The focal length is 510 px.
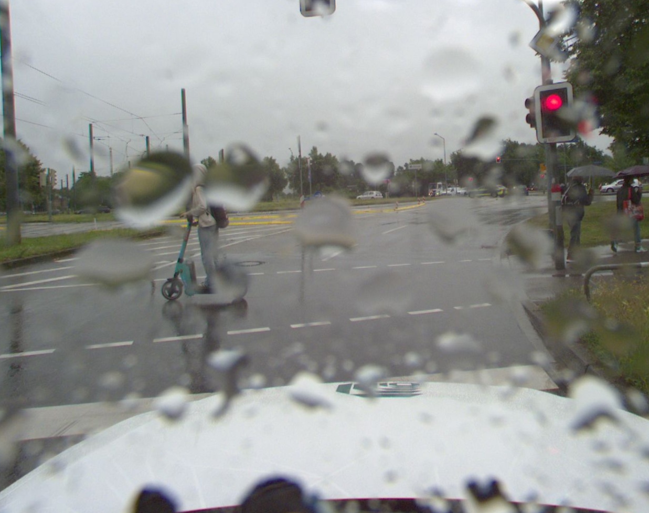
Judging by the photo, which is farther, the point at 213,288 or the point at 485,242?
the point at 485,242

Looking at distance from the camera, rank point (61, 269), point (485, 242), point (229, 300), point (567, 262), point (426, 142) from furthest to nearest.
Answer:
1. point (426, 142)
2. point (485, 242)
3. point (61, 269)
4. point (567, 262)
5. point (229, 300)

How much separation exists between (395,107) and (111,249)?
34154 mm

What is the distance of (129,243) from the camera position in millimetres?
16197

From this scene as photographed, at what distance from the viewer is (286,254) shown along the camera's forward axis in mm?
21600

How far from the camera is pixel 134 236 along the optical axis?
16800mm

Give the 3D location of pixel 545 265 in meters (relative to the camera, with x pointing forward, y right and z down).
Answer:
(9.06, 4.08, 0.15)

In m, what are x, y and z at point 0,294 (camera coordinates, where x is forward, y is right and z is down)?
(8.47, -4.91, 0.51)

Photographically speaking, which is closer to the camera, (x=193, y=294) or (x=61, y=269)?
(x=193, y=294)

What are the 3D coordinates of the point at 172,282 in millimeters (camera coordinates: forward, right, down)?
(7446, -2075, 310)

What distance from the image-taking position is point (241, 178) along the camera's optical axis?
7360 millimetres

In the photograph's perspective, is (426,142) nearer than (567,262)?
No

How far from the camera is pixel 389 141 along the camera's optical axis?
148 feet

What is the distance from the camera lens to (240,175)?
727cm

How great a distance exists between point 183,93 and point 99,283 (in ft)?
96.3

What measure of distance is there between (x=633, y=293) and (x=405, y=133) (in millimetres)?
40964

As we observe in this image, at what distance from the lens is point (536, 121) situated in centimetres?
829

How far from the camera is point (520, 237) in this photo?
511 inches

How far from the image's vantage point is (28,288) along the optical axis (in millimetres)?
8992

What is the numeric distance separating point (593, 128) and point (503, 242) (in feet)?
32.1

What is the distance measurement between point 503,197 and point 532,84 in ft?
161

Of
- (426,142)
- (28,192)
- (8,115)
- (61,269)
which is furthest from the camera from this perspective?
(28,192)

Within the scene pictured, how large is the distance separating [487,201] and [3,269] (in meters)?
51.6
